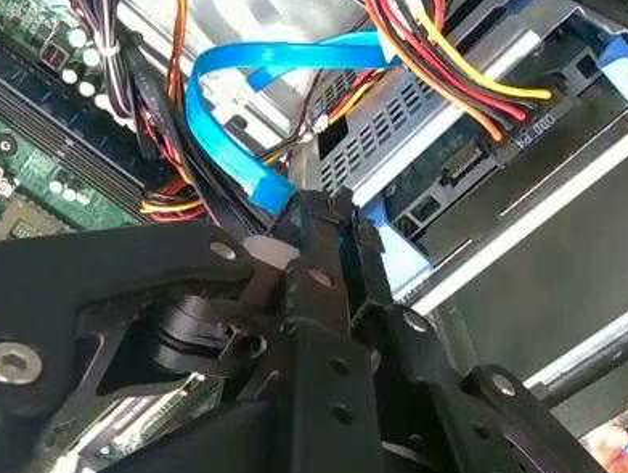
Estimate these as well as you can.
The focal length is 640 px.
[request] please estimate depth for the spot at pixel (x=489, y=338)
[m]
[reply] Estimated at 0.265 m.
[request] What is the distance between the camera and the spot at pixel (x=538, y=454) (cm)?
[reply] Its depth is about 10.5 cm.
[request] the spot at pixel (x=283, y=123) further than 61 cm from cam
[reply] No
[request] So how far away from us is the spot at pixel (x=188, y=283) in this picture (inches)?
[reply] Roughly 3.9 in.
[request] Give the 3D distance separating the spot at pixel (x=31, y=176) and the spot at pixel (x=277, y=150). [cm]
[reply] Roughly 14.1 cm in a straight line.
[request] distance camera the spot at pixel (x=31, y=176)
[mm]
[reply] Depth: 324 mm.
